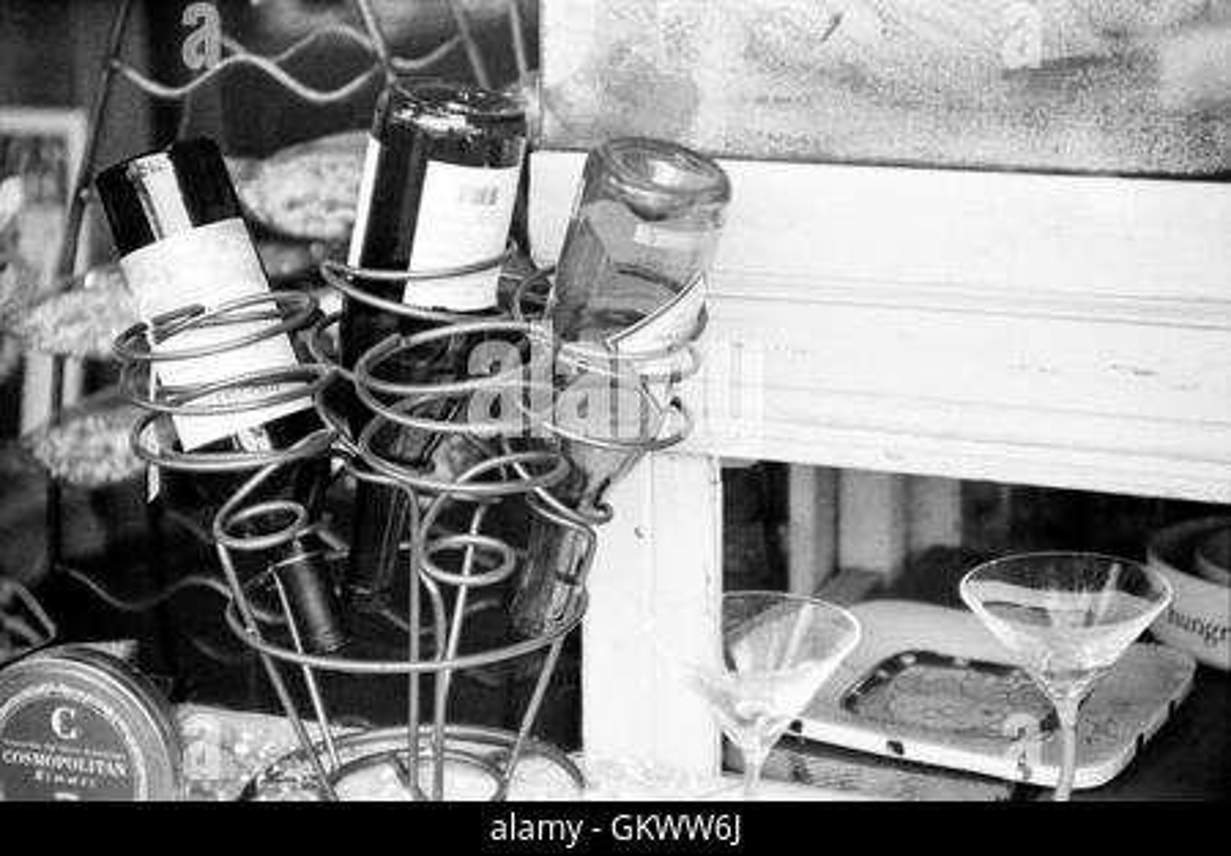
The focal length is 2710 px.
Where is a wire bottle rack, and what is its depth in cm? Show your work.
Position in the image: (428, 531)
Edge pixels: (335, 263), (460, 794)
Span in the image = √((460 − 335)² + (794 − 263)²) = 546 px
Actual span ≈ 29.8 cm
Distance = focal length × actual span ÷ span in the image = 2710 × 29.8 ÷ 546 = 147.9 cm
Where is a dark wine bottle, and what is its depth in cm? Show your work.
Position in the image: (422, 228)
Edge pixels: (362, 605), (455, 86)
Span in the image = √((455 − 362)² + (605 − 86)²) = 527 px
Actual span ≈ 27.5 cm
Distance = focal length × actual span ÷ span in the image = 2710 × 27.5 ÷ 527 = 141.4 cm
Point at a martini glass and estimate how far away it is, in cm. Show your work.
Position in the image: (1065, 624)
Edge pixels: (1054, 553), (1068, 797)
Span in the image = √((1068 − 1054)² + (797 − 553)²) = 244 px
Actual span ≈ 13.3 cm
Distance = focal length × actual span ÷ span in the image = 2710 × 13.3 ÷ 244 = 147.7 cm
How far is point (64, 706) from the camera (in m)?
1.567
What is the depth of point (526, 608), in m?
1.497
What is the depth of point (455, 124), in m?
1.399
